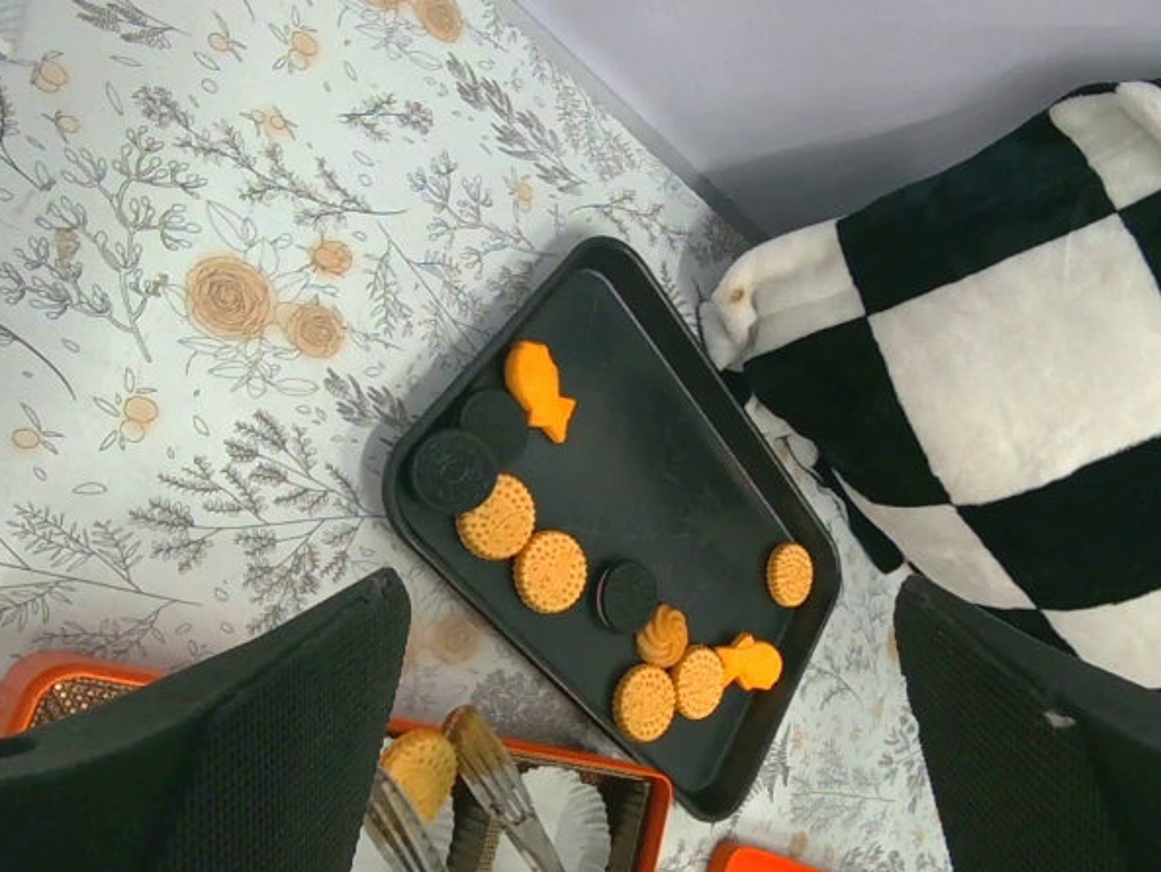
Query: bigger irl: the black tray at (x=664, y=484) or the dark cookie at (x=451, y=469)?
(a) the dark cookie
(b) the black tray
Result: b
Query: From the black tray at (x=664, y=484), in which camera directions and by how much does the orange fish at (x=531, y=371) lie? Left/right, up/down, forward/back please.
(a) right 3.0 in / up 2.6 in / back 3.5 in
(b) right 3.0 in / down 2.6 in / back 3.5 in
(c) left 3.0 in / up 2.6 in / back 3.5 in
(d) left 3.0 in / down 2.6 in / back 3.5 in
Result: c
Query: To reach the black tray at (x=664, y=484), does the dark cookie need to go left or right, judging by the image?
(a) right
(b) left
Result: a
